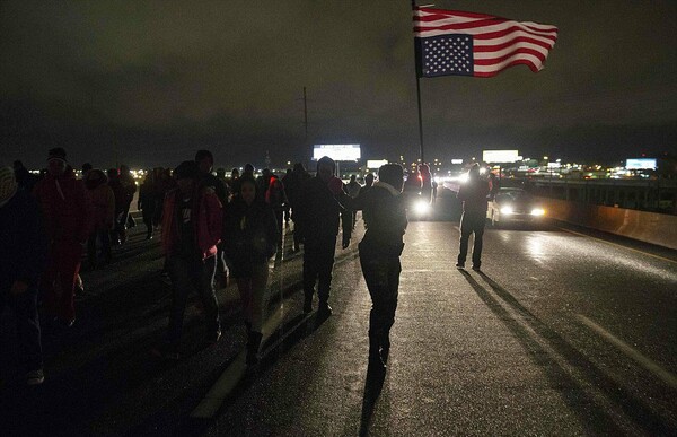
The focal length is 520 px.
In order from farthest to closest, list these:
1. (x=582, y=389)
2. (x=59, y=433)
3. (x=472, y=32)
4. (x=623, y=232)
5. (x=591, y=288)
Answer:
(x=623, y=232)
(x=472, y=32)
(x=591, y=288)
(x=582, y=389)
(x=59, y=433)

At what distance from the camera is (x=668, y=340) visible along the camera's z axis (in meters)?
5.51

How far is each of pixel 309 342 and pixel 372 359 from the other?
0.97 m

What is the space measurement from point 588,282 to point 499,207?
35.9ft

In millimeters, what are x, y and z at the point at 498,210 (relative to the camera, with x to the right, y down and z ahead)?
(5975, -296, 19312)

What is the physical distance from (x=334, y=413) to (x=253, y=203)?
2.19 m

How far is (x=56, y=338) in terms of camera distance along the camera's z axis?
5.63 m

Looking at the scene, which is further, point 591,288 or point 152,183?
point 152,183

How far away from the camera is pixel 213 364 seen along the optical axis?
188 inches

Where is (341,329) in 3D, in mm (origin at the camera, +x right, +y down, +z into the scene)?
(32, 1269, 5922)

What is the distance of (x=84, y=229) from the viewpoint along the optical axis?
19.9 ft

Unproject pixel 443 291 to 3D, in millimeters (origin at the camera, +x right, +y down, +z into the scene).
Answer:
(1620, 1126, 7922)

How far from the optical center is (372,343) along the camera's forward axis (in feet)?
15.3

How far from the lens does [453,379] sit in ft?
14.4

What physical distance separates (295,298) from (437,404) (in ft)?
12.7

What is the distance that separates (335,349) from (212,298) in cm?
138

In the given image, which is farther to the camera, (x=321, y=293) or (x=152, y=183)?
(x=152, y=183)

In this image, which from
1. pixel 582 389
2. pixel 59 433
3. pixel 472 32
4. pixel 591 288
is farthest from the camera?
pixel 472 32

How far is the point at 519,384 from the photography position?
4.29m

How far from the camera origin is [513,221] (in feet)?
66.9

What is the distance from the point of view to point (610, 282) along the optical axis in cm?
865

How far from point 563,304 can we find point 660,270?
13.6ft

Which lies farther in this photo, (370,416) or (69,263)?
(69,263)
